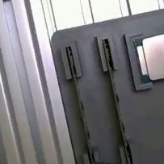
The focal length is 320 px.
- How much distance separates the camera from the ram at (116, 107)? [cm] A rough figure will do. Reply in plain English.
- From where the picture was taken, the ram at (116, 107) is about 32 cm away.
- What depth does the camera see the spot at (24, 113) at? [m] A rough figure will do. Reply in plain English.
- The distance between the lens and the spot at (24, 113) is 0.34 m.
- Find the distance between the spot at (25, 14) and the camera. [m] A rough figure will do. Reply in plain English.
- From where the picture was taken, the spot at (25, 14) is about 0.33 m away.
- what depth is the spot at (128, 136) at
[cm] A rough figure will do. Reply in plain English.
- Relative to the camera, the spot at (128, 136) sits at a depth of 33 cm.
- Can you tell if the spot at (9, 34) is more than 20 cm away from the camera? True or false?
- True
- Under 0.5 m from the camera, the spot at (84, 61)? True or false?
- True
